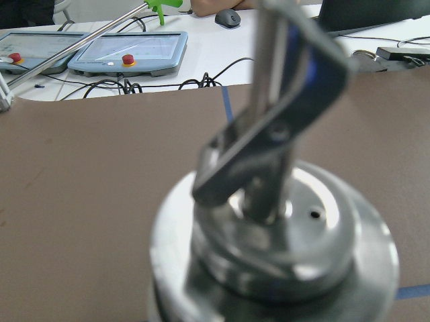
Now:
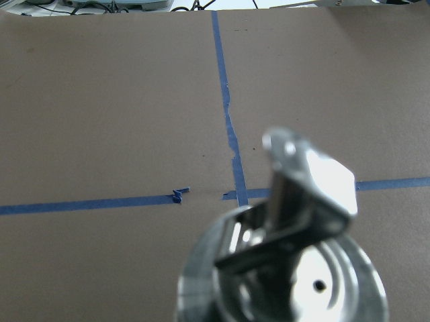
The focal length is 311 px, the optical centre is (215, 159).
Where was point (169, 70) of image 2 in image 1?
[186, 158]
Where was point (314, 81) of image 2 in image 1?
[332, 165]
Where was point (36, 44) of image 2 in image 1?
[54, 134]
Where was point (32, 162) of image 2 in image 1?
[57, 278]
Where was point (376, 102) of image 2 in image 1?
[397, 188]
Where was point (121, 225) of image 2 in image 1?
out of view
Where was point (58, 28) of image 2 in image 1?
[75, 114]
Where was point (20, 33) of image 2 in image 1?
[38, 122]
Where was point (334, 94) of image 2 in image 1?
[353, 180]
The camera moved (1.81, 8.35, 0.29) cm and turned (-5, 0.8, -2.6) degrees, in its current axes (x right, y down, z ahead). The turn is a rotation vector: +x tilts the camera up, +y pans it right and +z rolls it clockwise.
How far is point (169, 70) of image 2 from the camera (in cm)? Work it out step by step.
In image 1: (186, 158)
Lens distortion: small
With the camera's turn undone = (186, 158) rotated by (5, -0.8, 2.6) degrees = (182, 129)
Parallax in y = 129 - 70 = 59 px
Pixels from centre = 129 - 159 = -30 px
Depth = (focal length · move down - pixels from centre · move ahead) / parallax = (311 · 8.35 - (-30) · 0.29) / 59 = (2596.85 - (-8.7)) / 59 = 2605.55 / 59 = 44.2 cm
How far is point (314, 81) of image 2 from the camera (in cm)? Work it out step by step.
In image 1: (332, 165)
Lens distortion: small
With the camera's turn undone = (332, 165) rotated by (5, -0.8, 2.6) degrees = (327, 143)
Parallax in y = 143 - 81 = 62 px
Pixels from centre = 143 - 159 = -16 px
Depth = (focal length · move down - pixels from centre · move ahead) / parallax = (311 · 8.35 - (-16) · 0.29) / 62 = (2596.85 - (-4.64)) / 62 = 2601.49 / 62 = 42.0 cm
